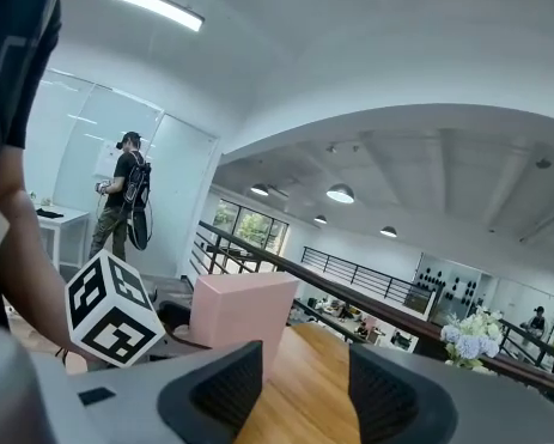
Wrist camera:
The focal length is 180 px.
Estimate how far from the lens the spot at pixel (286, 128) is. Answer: I'd estimate 1.75 metres.
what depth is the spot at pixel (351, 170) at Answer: Estimated at 4.70 metres.
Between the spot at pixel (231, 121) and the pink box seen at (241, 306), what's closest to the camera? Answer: The pink box seen at (241, 306) is nearer the lens.
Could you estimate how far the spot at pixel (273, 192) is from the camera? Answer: Somewhere near 5.61 metres.
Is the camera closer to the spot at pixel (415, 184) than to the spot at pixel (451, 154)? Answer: nope
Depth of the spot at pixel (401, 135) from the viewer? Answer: Maybe 2.75 metres.
